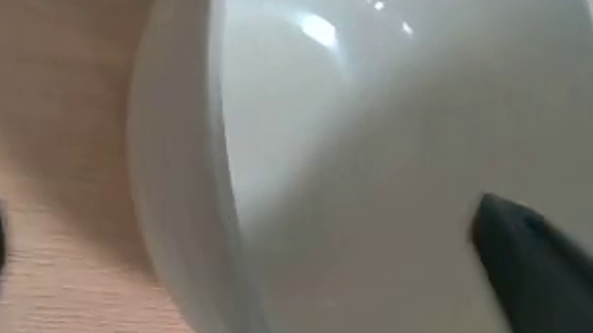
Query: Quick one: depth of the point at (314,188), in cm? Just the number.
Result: 19.0
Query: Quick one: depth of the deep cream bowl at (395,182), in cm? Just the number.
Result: 20.3
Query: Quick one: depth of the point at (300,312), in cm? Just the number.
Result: 17.6
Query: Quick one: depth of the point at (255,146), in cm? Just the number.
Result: 17.8
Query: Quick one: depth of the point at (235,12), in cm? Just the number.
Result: 17.3
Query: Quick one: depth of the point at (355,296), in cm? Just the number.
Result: 18.6
